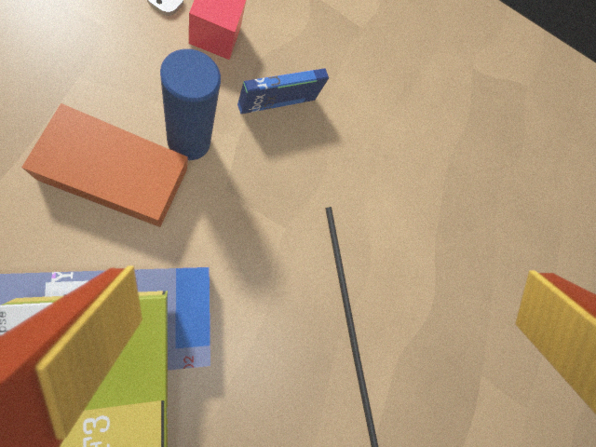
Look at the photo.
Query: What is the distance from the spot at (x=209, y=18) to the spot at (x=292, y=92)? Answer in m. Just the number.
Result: 0.065
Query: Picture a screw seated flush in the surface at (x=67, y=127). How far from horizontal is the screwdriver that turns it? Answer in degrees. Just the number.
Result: 90
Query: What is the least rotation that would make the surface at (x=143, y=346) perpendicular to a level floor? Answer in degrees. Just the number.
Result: 78
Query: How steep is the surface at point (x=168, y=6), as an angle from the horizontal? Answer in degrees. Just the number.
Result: 1
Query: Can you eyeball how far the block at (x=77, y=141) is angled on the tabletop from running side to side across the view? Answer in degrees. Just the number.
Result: 19
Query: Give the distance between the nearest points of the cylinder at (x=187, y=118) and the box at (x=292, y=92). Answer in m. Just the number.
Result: 0.026
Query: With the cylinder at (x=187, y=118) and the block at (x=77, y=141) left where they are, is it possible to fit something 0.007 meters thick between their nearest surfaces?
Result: nope
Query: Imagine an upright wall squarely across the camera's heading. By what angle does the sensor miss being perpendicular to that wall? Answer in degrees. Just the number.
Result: 20
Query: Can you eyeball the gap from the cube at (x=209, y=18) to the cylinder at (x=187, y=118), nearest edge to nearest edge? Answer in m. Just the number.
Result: 0.053
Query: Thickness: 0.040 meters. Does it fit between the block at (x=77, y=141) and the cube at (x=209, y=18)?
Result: yep
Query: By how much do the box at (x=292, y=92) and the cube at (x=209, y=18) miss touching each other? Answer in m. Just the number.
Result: 0.033
